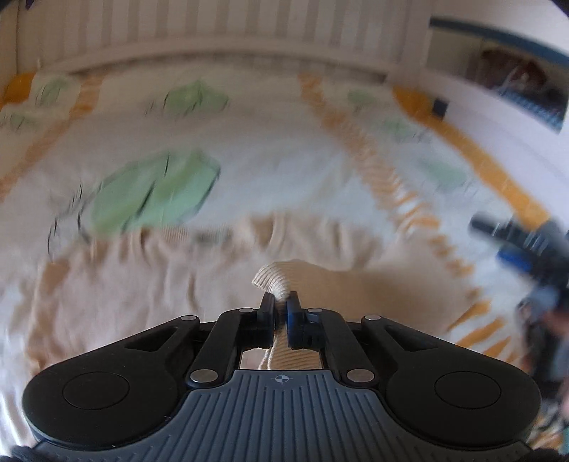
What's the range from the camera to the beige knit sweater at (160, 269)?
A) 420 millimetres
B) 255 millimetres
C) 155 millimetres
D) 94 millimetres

B

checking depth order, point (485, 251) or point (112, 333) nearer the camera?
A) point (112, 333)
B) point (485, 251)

A

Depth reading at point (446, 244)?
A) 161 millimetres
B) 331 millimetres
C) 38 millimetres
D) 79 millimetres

B

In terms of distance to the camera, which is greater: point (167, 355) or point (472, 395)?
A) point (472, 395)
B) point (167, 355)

B

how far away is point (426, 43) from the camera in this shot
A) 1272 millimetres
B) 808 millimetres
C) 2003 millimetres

B

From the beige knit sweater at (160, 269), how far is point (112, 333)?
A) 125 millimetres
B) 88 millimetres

B

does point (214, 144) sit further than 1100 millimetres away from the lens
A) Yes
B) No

B

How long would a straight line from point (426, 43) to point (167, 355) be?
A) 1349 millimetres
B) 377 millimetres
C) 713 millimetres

A

